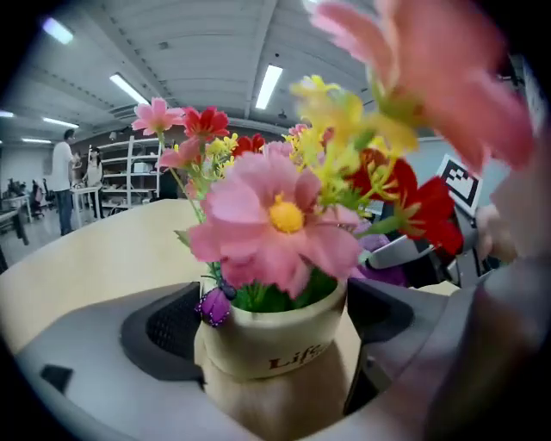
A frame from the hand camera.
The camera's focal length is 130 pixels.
What's the camera's distance to the surface at x=230, y=121? About 3.0 m from the camera.
